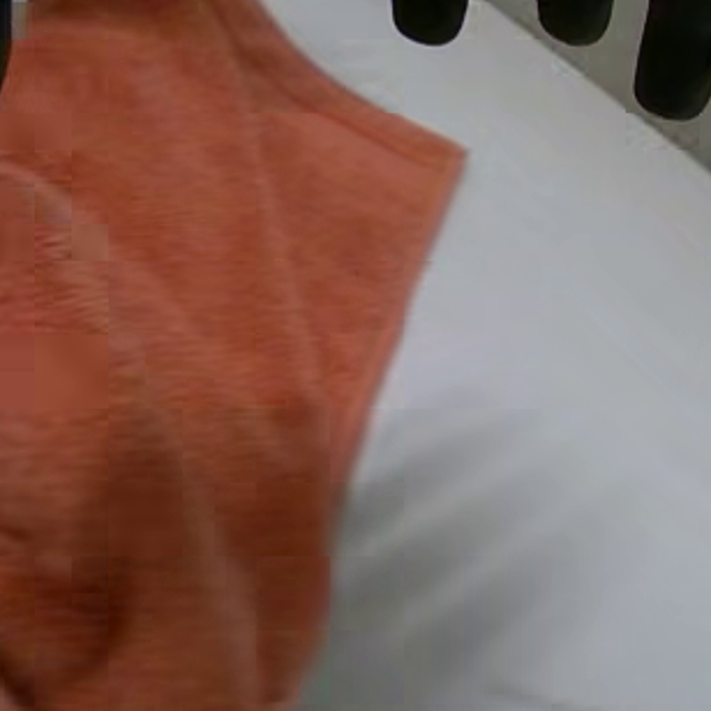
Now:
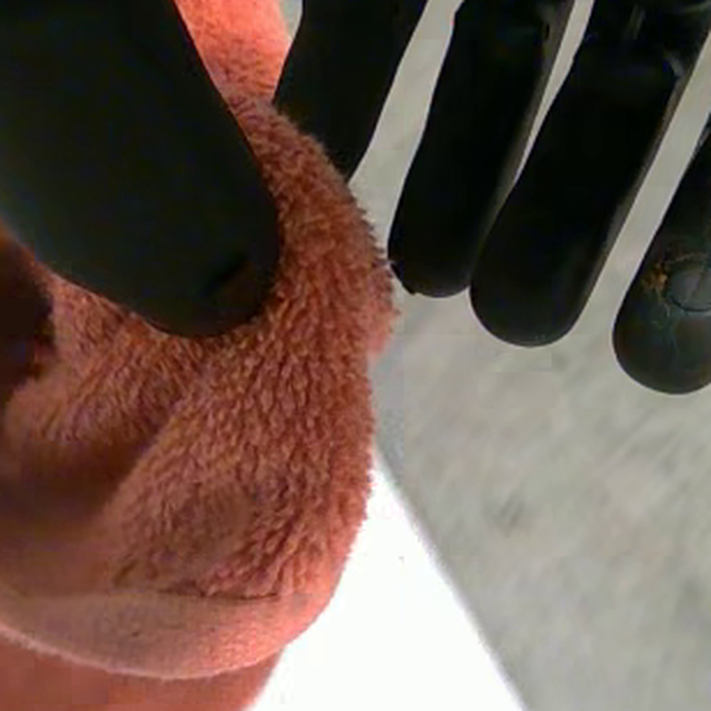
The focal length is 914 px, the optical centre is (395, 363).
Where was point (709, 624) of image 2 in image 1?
out of view
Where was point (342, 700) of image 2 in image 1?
out of view
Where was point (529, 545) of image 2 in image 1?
out of view
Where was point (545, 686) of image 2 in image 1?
out of view
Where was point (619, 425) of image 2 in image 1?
out of view
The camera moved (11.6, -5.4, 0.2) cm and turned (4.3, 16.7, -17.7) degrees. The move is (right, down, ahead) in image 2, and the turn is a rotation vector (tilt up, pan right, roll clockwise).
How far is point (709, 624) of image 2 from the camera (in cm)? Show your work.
Match in image 1: out of view, so can't triangulate
Estimated depth: about 62.9 cm
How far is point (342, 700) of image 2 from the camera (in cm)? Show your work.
Match in image 1: out of view, so can't triangulate
Estimated depth: about 52.5 cm
